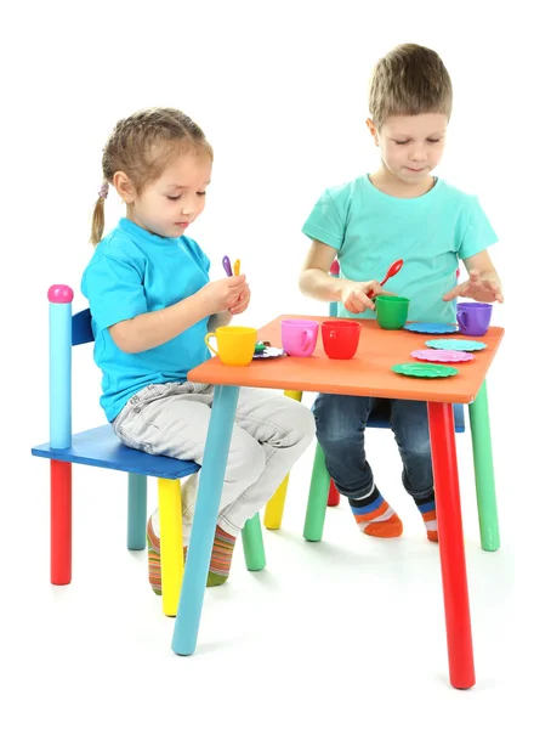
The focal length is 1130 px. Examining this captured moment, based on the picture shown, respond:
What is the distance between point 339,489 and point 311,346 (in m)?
0.77

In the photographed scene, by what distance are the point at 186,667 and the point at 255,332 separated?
690 millimetres

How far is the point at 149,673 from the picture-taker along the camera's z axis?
225 cm

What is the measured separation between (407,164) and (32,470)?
153cm

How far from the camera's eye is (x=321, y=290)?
2908 millimetres

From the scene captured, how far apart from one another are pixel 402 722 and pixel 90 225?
4.26 ft

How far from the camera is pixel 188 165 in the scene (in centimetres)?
250

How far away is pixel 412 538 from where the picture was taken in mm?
2986

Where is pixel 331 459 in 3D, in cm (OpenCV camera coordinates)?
(14, 24, 288)

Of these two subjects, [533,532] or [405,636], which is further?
[533,532]

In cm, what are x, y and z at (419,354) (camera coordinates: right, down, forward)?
(29, -2, 232)

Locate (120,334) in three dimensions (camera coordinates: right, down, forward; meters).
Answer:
(-0.33, -0.06, 2.43)

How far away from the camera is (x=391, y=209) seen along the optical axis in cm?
297

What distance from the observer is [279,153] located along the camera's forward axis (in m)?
4.37

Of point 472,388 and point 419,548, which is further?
point 419,548

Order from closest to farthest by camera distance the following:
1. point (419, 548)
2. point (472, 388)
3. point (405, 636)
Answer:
point (472, 388) → point (405, 636) → point (419, 548)

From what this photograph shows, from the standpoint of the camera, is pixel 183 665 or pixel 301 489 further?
pixel 301 489

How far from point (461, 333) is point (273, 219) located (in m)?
1.87

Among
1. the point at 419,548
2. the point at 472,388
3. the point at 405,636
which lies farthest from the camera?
the point at 419,548

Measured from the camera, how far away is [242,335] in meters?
2.19

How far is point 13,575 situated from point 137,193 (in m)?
0.97

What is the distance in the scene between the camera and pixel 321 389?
2.08m

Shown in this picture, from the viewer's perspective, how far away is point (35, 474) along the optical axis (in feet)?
11.4
